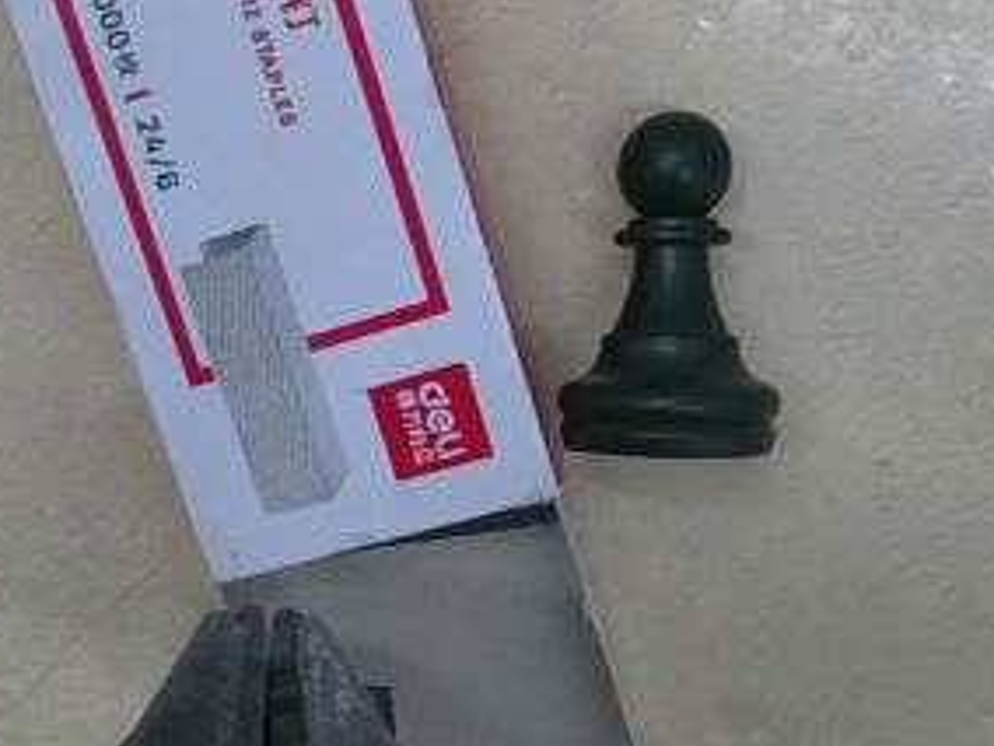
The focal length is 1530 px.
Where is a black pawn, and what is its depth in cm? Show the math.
Location: (673, 404)
Edge pixels: (668, 113), (668, 457)
Apparent size = 457 − 113 = 344 px
Real size ≈ 3.2 cm
Depth = focal length × real size / apparent size = 1530 × 3.2 / 344 = 14.2 cm
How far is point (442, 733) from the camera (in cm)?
17.1
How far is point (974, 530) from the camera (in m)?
0.157
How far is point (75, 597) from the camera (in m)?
0.177
